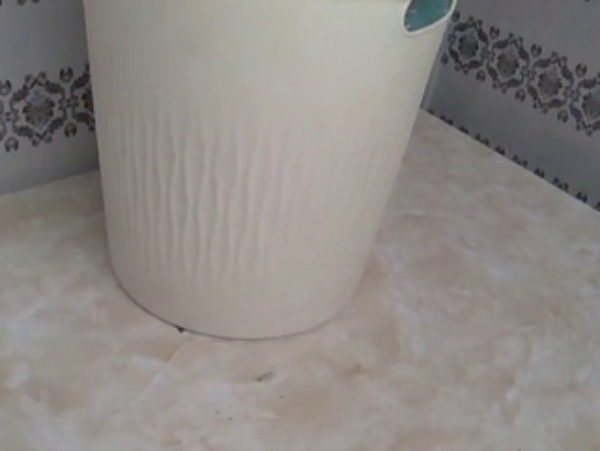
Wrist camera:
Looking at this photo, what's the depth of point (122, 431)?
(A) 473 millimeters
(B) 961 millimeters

A

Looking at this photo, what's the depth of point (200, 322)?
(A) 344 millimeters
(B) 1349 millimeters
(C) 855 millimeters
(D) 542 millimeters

D

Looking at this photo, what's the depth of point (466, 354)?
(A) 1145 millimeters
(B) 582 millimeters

B

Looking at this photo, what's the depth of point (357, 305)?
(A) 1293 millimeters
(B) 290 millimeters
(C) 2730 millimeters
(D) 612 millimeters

D

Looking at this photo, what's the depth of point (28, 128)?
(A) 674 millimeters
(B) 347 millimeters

A

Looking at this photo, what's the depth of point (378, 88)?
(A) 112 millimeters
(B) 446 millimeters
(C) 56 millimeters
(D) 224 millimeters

B

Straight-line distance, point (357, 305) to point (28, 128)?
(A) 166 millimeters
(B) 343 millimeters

B

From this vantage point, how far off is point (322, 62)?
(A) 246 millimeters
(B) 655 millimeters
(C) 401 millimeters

C

